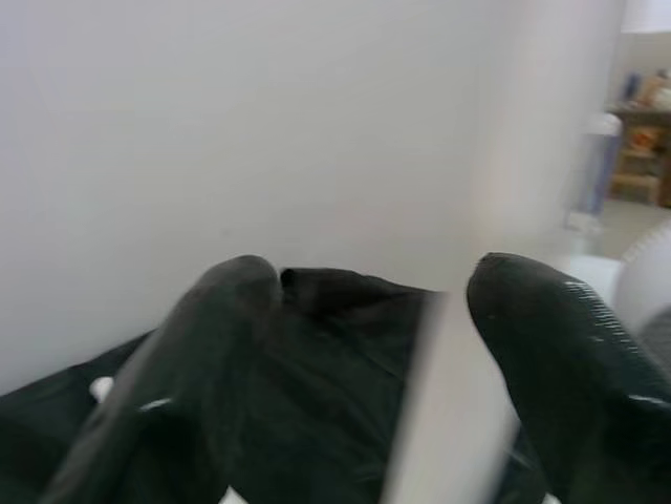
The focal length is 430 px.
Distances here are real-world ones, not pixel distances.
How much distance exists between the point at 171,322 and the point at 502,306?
0.062 m

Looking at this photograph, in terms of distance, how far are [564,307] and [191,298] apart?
0.064m

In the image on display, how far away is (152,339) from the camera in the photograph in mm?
64

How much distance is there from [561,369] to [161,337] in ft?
0.203

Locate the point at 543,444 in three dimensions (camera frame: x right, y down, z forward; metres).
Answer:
(0.035, 0.033, 0.073)

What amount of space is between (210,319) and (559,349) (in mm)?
56

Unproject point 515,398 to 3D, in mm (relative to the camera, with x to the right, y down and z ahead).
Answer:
(34, 29, 82)

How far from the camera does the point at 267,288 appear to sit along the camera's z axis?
3.48 inches

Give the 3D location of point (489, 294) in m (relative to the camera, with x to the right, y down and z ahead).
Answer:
(0.032, 0.010, 0.092)

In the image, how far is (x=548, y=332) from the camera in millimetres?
70

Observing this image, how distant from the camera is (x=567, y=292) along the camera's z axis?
2.92 inches

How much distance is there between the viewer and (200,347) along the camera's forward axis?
0.063m

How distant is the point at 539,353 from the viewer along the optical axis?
7.1 centimetres

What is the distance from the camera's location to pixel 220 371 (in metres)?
0.062

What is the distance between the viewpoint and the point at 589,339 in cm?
6.4

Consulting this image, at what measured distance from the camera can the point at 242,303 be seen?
0.078 m

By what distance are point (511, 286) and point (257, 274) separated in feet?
0.169
